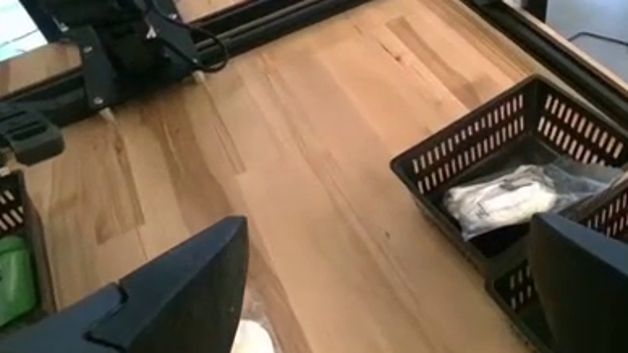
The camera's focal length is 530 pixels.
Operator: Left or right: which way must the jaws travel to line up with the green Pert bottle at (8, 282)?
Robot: Left
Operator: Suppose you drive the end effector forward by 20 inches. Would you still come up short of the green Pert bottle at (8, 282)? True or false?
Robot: False
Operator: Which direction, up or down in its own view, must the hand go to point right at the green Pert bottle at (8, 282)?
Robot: Down
